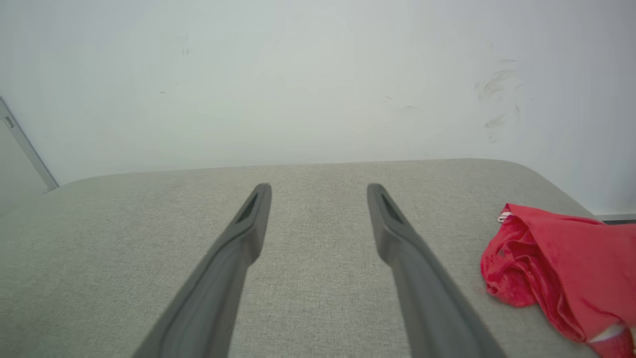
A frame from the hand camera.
The depth of pixel x=501, y=181 is 397mm.
The vector from pixel x=306, y=81 to pixel x=290, y=47 has a length of 85mm.
From where the picture was taken, pixel x=224, y=327 is about 61mm away.
Pixel x=290, y=47 lies at roughly 574mm from the camera.
Measured in 3D, the distance from pixel x=224, y=327 to pixel x=448, y=59 is 661mm.
Pixel x=501, y=181 and pixel x=437, y=75 sit about 300mm from each other.
The distance from the camera to pixel x=306, y=81 comes out to 606mm.
